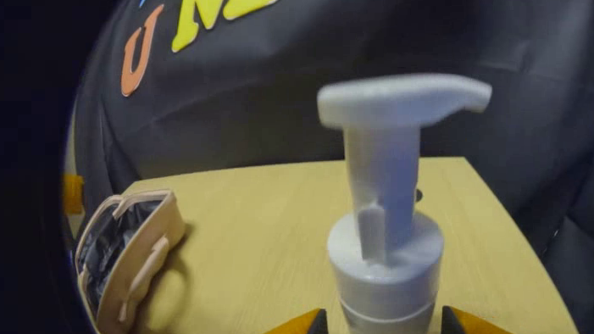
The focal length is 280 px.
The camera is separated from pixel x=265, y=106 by 647 mm.
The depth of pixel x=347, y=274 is 94 mm.
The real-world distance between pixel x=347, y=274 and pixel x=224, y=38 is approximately 680 mm.
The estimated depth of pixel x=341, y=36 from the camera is 539 mm.
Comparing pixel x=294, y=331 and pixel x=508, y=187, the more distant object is pixel x=508, y=187.
